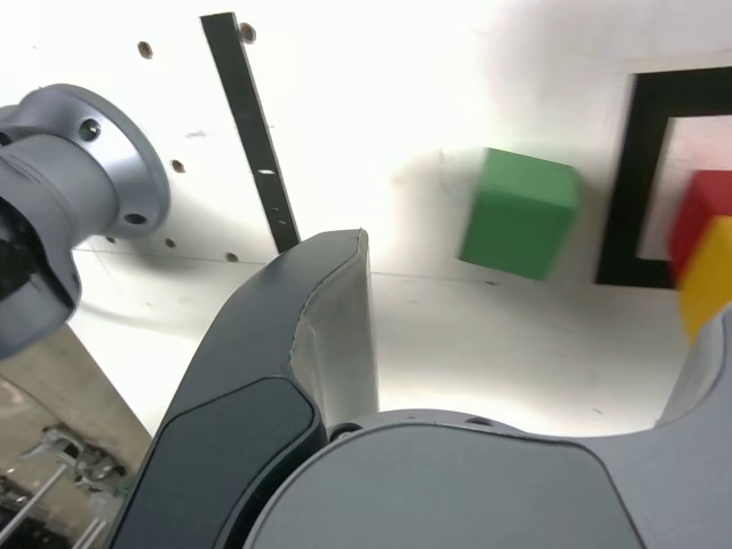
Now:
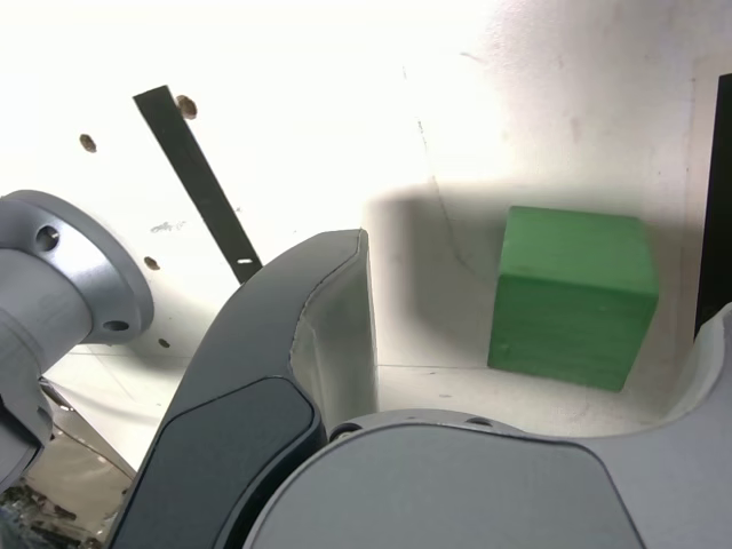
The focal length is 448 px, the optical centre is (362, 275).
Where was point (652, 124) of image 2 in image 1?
[588, 100]
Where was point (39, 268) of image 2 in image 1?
[77, 155]
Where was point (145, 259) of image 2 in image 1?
[173, 162]
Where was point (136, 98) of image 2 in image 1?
[203, 18]
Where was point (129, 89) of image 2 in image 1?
[198, 10]
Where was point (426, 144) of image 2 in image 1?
[433, 92]
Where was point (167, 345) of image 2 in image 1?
[173, 246]
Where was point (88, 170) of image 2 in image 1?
[140, 74]
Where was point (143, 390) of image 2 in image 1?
[137, 290]
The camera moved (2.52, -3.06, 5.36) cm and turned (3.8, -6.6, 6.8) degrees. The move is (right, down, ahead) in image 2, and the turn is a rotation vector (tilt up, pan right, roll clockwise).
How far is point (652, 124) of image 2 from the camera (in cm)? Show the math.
In image 1: (588, 100)
Lens distortion: small
Corrected for the turn = (588, 100) rotated by (-3.8, 6.6, -6.8) degrees = (628, 94)
Parallax in y = 94 − 124 = -30 px
Pixels from centre = 94 − 275 = -181 px
Depth = (focal length × move down − pixels from centre × move ahead) ÷ parallax = (448 × (-3.06) − (-181) × 5.36) ÷ (-30) = (-1370.88 − (-970.16)) ÷ (-30) = -400.72 ÷ (-30) = 13.4 cm
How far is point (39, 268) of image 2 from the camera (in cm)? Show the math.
In image 1: (77, 155)
Lens distortion: small
Corrected for the turn = (77, 155) rotated by (-3.8, 6.6, -6.8) degrees = (138, 222)
Parallax in x = 138 − 39 = 99 px
Pixels from centre = 138 − 362 = -224 px
Depth = (focal length × move right − pixels from centre × move ahead) ÷ parallax = (448 × 2.52 − (-224) × 5.36) ÷ 99 = (1128.96 − (-1200.64)) ÷ 99 = 2329.6 ÷ 99 = 23.5 cm
